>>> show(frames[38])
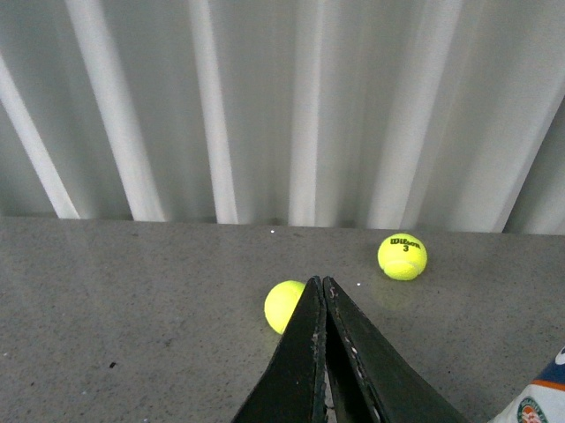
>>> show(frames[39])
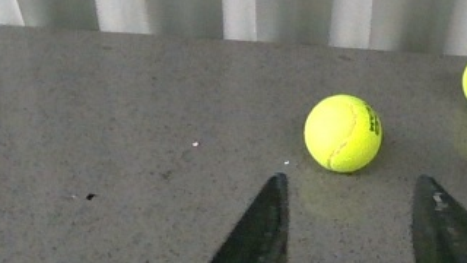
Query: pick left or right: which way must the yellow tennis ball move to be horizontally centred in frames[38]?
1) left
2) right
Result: 1
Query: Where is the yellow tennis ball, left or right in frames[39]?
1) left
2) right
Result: 2
